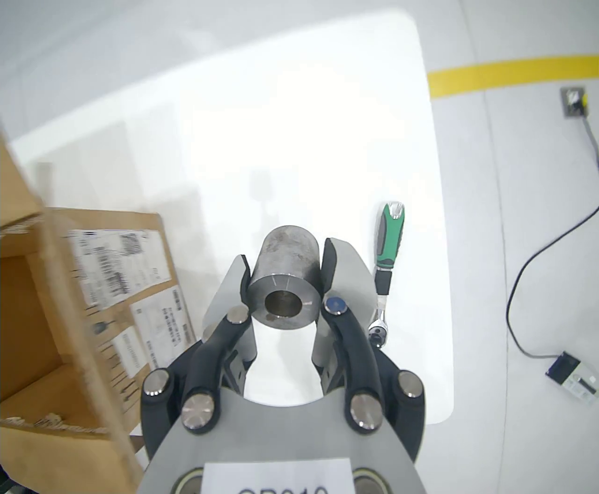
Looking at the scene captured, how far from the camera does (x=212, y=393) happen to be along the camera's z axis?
0.06 m

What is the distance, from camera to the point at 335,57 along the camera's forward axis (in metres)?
0.28

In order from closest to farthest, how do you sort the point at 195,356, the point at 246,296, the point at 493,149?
1. the point at 195,356
2. the point at 246,296
3. the point at 493,149

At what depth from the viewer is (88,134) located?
1.090ft

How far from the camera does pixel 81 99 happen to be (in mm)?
327

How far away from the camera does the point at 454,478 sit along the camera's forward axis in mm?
947

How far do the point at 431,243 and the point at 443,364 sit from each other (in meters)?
0.18

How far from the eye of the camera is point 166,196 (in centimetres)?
33.4

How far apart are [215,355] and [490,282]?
113.0 cm

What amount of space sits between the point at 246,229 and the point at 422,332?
29.8 centimetres

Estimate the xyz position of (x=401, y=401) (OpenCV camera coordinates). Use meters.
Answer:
(0.033, 0.048, 0.068)

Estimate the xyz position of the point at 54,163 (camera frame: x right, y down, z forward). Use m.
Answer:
(-0.409, -0.143, 0.351)

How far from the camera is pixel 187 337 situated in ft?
1.12

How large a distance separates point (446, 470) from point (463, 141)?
1444 millimetres

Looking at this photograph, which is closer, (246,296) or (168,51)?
(246,296)

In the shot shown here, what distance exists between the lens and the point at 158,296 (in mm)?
299

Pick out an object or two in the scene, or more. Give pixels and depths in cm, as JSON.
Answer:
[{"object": "steel cylinder", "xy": [283, 286], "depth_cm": 10.1}]

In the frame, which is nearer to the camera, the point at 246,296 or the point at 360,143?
the point at 246,296
